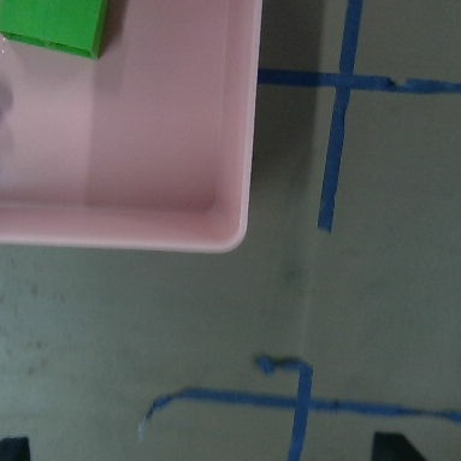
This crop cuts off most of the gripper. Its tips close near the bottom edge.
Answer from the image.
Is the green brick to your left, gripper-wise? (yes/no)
yes

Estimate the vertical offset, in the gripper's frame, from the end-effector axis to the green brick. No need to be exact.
up: 0.18 m

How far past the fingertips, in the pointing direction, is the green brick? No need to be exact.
0.21 m

